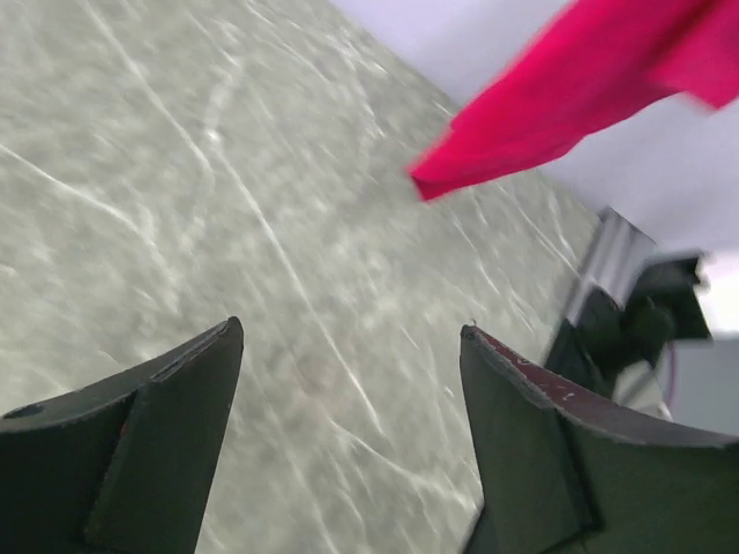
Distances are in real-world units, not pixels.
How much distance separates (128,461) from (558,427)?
0.075 meters

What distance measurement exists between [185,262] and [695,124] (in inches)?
25.76

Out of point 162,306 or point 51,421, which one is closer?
point 51,421

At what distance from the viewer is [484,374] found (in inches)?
4.68

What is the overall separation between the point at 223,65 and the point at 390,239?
0.300 meters

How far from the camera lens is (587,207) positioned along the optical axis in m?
0.691

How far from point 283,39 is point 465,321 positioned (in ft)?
1.498

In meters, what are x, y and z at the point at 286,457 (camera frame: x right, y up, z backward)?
(-0.062, -0.137, -0.347)

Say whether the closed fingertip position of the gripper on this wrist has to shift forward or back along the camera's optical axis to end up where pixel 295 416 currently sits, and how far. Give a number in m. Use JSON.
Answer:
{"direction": "forward", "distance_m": 0.217}

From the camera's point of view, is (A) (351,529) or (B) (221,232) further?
(B) (221,232)

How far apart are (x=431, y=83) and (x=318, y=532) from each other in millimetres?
635

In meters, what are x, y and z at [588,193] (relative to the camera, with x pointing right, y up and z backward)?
(0.348, 0.137, -0.710)

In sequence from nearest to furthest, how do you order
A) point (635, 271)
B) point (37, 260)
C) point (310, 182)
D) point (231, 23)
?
point (37, 260) < point (310, 182) < point (231, 23) < point (635, 271)

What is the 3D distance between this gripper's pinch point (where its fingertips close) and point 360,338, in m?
0.278

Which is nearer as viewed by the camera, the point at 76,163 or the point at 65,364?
the point at 65,364

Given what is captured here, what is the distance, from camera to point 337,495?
347 millimetres

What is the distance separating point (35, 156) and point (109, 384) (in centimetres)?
41.0

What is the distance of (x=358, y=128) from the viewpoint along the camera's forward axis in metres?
0.582

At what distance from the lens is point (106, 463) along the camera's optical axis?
74 millimetres

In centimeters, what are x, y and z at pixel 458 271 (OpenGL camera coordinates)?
(10.4, 0.9, -51.8)

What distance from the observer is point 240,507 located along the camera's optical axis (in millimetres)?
319

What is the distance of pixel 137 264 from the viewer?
1.249ft

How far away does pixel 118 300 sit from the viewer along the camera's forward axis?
36.0 cm

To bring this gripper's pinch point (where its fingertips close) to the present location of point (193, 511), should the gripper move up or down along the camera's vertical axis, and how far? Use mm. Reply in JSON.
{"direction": "down", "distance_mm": 40}

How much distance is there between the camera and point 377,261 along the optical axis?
18.88 inches

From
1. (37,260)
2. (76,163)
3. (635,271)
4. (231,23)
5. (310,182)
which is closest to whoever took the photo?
(37,260)

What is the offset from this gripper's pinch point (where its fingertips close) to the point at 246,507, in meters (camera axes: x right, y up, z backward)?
(-0.081, -0.145, -0.171)
